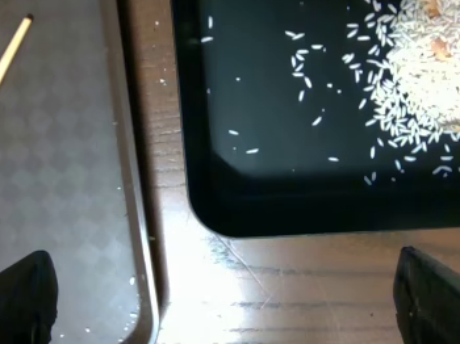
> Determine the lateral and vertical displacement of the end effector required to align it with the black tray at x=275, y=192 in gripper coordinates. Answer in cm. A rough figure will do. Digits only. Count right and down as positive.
3, 7
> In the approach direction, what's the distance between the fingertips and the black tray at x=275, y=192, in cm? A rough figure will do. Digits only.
15
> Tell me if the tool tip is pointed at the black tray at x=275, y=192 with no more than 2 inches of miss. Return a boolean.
False
